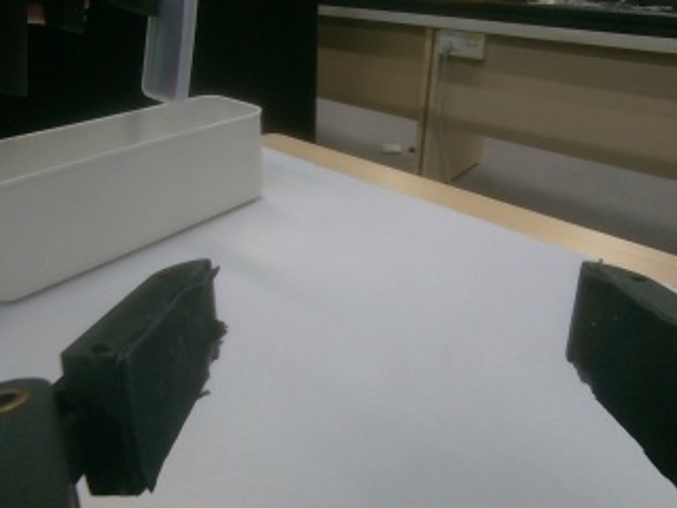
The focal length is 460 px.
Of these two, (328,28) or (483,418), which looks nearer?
(483,418)

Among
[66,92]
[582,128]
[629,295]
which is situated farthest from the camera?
[582,128]

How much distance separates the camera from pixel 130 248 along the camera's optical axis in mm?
397

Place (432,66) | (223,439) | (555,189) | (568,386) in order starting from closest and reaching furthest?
(223,439), (568,386), (432,66), (555,189)

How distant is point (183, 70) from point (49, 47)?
0.67 meters

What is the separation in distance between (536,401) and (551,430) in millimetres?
21

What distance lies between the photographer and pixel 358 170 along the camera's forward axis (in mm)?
617

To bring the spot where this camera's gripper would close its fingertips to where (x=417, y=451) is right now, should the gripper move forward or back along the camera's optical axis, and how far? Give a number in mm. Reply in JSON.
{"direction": "forward", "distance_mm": 134}

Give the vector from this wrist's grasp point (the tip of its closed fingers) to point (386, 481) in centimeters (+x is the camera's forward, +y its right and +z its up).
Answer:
(12.0, 1.2, -10.9)

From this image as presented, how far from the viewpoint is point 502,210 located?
1.715 feet

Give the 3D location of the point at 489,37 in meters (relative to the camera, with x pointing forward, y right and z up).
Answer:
(1.546, 0.516, 0.739)

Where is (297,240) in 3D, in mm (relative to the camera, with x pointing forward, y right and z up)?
(429, -38, 13)

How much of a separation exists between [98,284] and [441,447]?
0.937 feet

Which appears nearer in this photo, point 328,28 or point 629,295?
point 629,295

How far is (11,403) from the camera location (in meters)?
0.06

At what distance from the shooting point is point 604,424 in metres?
0.26

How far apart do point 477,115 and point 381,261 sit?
58.67 inches

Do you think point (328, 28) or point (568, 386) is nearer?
point (568, 386)

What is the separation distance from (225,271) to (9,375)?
15.9 centimetres

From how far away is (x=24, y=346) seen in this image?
1.019 feet

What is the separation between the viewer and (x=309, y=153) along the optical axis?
2.210 feet

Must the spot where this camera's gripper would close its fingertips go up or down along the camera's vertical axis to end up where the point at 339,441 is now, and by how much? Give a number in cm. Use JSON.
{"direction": "down", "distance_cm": 9.6}

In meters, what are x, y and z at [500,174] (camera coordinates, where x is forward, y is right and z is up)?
(2.220, 0.791, 0.387)

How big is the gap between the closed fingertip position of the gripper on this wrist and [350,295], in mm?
250

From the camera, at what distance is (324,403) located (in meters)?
0.27

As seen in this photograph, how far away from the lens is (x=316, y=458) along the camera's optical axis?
0.24 meters

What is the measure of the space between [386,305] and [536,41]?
1470 millimetres
